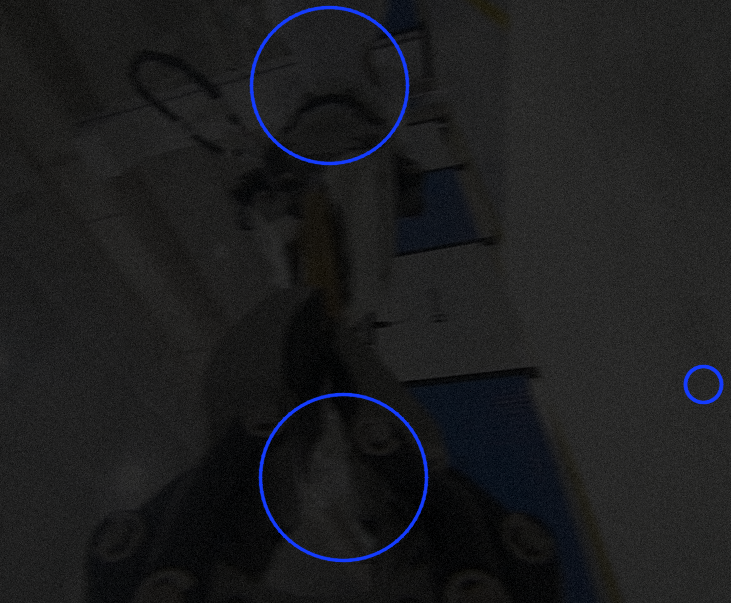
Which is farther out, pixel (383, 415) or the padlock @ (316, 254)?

As for pixel (383, 415) and the padlock @ (316, 254), the farther away is the padlock @ (316, 254).

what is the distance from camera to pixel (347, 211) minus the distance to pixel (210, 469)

The camera's distance to pixel (347, 211) is greater than its distance to pixel (210, 469) by 59mm.

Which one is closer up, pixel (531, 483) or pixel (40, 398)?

The nearer to the camera, of pixel (531, 483) and pixel (40, 398), is pixel (531, 483).

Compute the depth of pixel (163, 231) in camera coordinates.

Seen from the camera, pixel (163, 231) lies at a depth of 4086mm.

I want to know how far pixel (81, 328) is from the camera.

The distance between the camera and pixel (81, 328) comes out to 3170mm.

